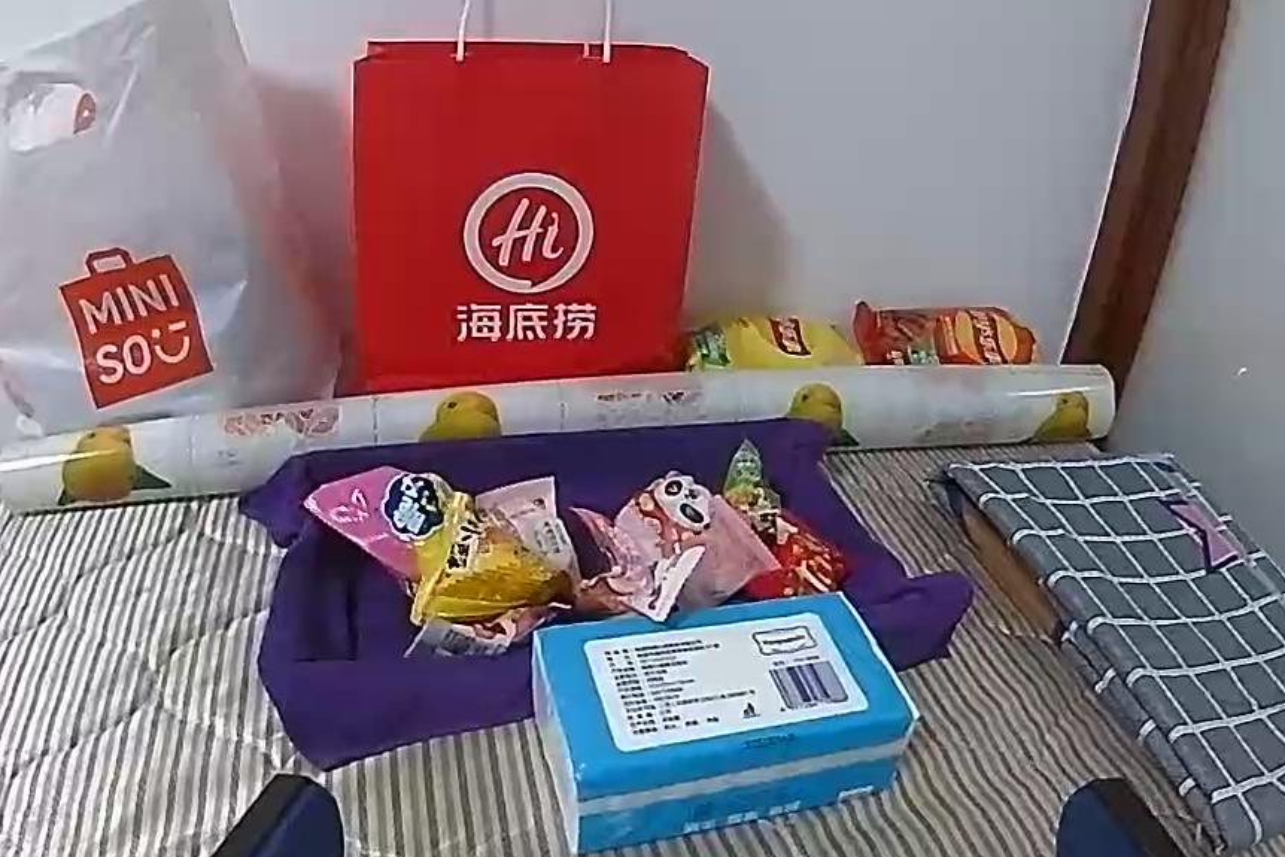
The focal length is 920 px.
**Question:** Is the printed paper roll lost if only the left half of the frame is kept?
A) no B) yes
**Answer:** B)

**Question:** If this photo were printed and then turned round through a half circle, which side would the purple cloth at (346, 695) be on, right or left?
A) right B) left
**Answer:** A)

